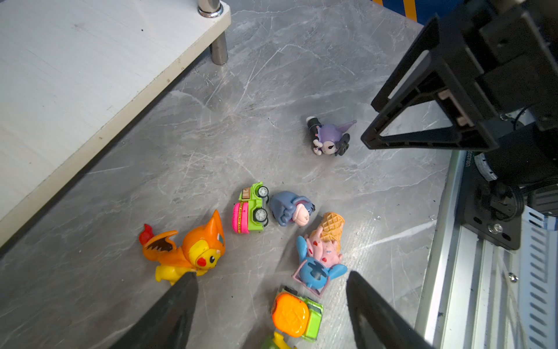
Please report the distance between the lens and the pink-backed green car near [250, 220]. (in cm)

~19.7 centimeters

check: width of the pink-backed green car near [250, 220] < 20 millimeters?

No

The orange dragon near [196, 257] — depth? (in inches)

~6.6 inches

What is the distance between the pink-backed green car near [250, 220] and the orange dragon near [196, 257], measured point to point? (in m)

~0.057 meters

